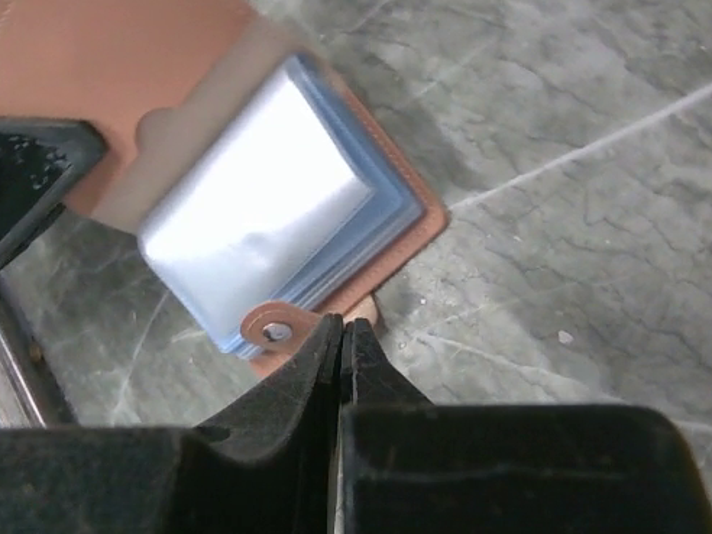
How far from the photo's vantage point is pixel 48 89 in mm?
185

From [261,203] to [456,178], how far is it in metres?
0.066

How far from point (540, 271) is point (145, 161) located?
0.142m

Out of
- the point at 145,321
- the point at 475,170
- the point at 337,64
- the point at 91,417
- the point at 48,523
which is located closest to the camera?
the point at 48,523

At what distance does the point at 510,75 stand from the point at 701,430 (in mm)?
113

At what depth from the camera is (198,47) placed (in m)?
0.182

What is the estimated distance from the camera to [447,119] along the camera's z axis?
18.2 cm

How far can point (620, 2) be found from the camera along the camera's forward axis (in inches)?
5.90

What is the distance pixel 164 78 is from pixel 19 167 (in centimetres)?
5.9

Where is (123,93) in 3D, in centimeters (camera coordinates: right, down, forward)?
(-7.7, -5.7, 18.8)

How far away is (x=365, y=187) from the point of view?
0.591 feet

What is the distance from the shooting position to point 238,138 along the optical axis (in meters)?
0.195

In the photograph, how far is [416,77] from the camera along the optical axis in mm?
187

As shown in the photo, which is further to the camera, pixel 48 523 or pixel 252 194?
pixel 252 194

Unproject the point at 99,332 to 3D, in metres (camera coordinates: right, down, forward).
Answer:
(-0.140, 0.035, 0.312)

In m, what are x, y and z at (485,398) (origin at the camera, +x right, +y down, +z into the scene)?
(0.042, 0.043, 0.184)

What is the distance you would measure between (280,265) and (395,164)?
0.053 meters

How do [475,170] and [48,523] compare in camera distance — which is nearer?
[48,523]

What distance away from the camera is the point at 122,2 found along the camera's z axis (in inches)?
6.66

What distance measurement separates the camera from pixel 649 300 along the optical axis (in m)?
0.153

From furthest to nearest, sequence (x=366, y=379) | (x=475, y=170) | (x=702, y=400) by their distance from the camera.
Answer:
(x=475, y=170) > (x=702, y=400) > (x=366, y=379)

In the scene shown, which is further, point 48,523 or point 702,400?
point 702,400

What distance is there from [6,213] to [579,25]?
0.197 m
